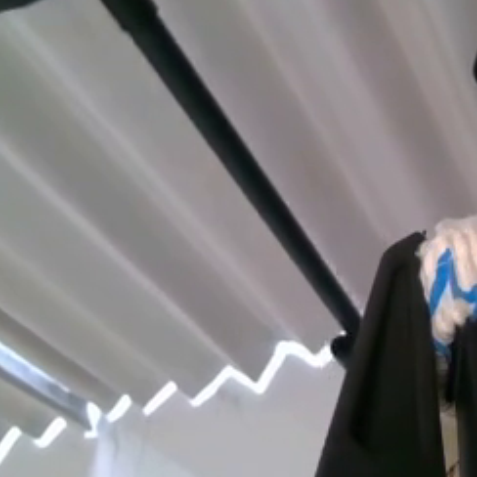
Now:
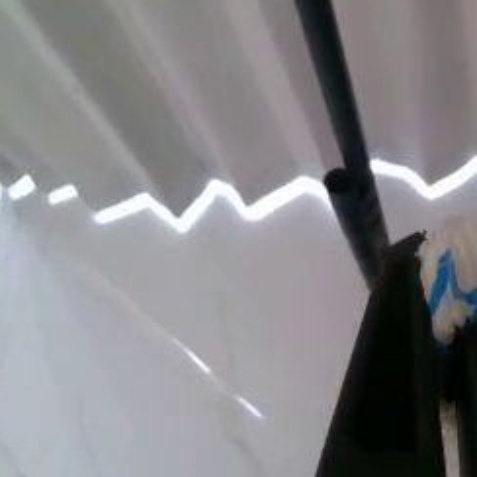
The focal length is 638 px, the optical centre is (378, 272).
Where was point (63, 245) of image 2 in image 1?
[159, 451]
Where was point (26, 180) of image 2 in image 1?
[123, 400]
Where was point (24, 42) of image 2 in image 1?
[103, 283]
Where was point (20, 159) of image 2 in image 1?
[118, 382]
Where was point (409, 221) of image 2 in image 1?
hidden
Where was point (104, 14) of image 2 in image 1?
[162, 246]
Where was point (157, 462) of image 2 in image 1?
out of view
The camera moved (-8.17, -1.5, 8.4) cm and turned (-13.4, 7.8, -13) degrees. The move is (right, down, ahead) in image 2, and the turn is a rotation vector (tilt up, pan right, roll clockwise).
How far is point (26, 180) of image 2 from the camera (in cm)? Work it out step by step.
In image 1: (123, 400)
Lens distortion: small
With the camera's turn undone = (123, 400) rotated by (13.4, -7.8, 13) degrees = (12, 179)
Parallax in x = 12 - 26 = -14 px
Pixels from centre = 12 - 378 = -366 px
Depth = (focal length × move right - pixels from centre × move ahead) / parallax = (638 × (-8.17) - (-366) × 8.4) / (-14) = (-5212.46 - (-3074.4)) / (-14) = -2138.06 / (-14) = 152.7 cm
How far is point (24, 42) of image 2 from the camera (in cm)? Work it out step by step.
In image 1: (103, 283)
Lens distortion: too large to triangulate
Depth by eye ≈ 115.4 cm
